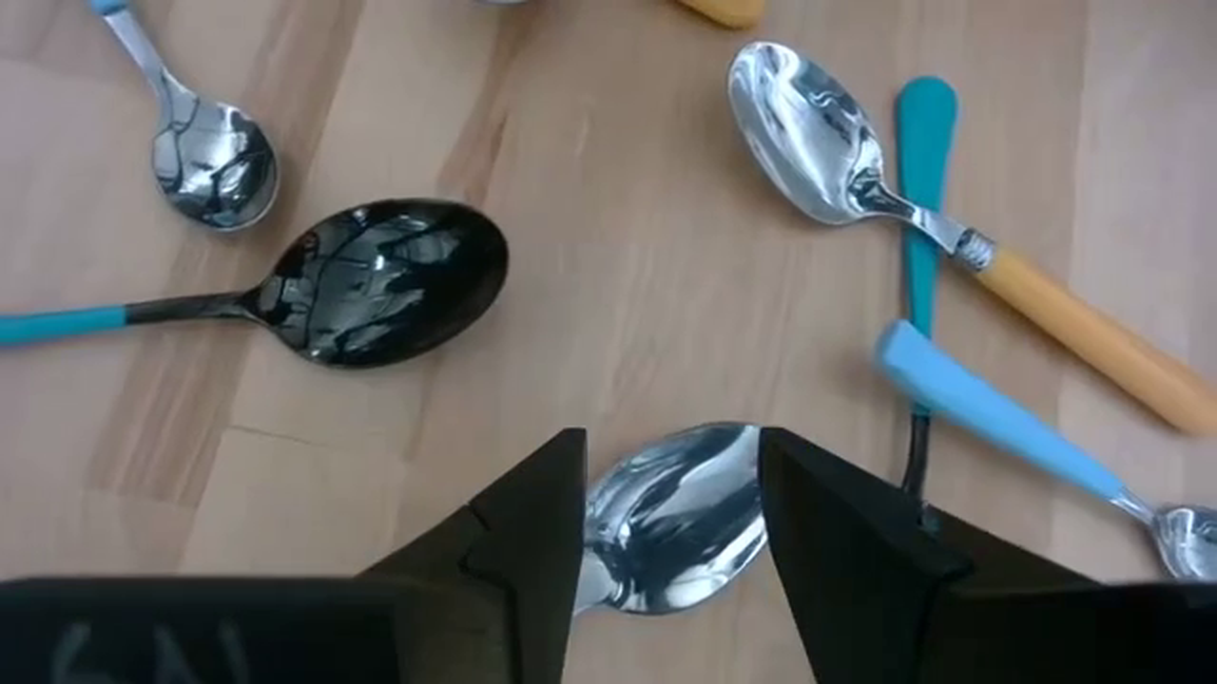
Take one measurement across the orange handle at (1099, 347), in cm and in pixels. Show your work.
Actual span ~ 1.5 cm
Edge pixels: (1089, 362), (1118, 323)
Span in pixels = sqrt((1118 - 1089)**2 + (362 - 323)**2) = 49 px
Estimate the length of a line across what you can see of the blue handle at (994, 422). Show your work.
Actual span ~ 1.3 cm
Edge pixels: (984, 437), (1011, 400)
Span in pixels = sqrt((1011 - 984)**2 + (437 - 400)**2) = 46 px
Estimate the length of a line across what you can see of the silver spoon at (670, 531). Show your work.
Actual span ~ 4.4 cm
Edge pixels: (670, 436), (670, 612)
Span in pixels = 612 - 436 = 176 px
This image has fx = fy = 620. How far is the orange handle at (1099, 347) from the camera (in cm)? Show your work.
Depth = focal length * actual span / span in pixels = 620 * 1.5 / 49 = 19.0 cm
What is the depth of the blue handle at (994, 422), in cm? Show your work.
Depth = focal length * actual span / span in pixels = 620 * 1.3 / 46 = 17.5 cm
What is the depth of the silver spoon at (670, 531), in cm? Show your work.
Depth = focal length * actual span / span in pixels = 620 * 4.4 / 176 = 15.5 cm
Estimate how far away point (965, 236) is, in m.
0.18
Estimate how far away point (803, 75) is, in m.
0.17
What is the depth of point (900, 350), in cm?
16.3
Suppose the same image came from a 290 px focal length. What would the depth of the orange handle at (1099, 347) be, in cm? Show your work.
Depth = focal length * actual span / span in pixels = 290 * 1.5 / 49 = 8.9 cm
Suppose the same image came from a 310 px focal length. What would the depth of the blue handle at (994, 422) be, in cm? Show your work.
Depth = focal length * actual span / span in pixels = 310 * 1.3 / 46 = 8.8 cm
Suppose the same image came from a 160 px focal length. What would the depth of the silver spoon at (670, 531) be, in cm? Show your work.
Depth = focal length * actual span / span in pixels = 160 * 4.4 / 176 = 4.0 cm
